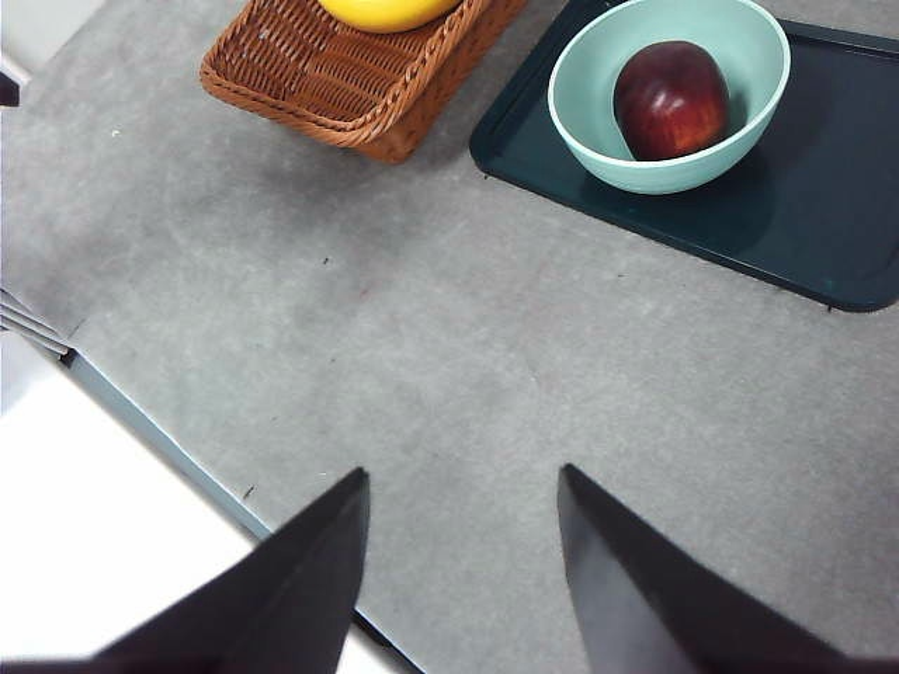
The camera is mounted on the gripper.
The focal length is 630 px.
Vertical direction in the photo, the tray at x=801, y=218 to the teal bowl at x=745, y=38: up.
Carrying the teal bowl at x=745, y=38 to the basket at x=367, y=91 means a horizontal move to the left in the frame.
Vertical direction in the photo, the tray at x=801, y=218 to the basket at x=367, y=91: up.
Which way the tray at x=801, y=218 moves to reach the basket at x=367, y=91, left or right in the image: left.
